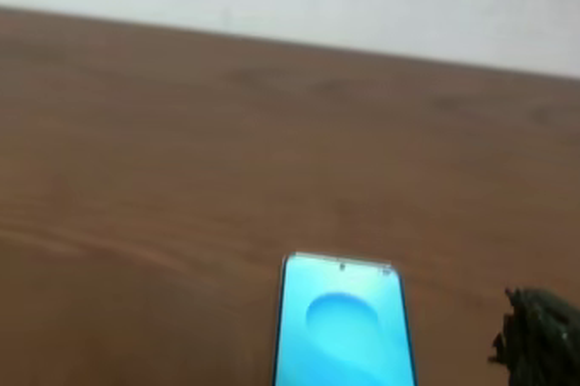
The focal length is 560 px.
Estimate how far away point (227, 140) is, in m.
0.442
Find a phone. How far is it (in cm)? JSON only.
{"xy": [346, 371], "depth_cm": 26.6}
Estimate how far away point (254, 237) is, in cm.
35.2
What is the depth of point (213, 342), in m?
0.284
